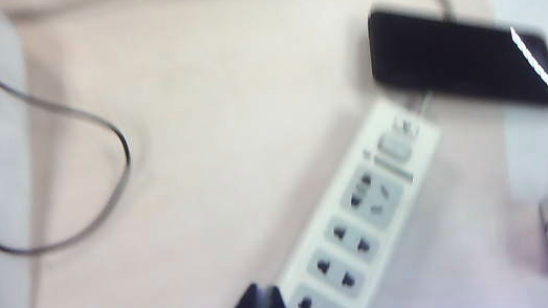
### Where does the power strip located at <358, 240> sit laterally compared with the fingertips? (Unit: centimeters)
3.9 right

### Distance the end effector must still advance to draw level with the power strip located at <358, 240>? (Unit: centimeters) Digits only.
15.5

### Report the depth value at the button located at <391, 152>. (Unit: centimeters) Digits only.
33.0

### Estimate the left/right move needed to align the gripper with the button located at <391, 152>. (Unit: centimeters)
6.4 right

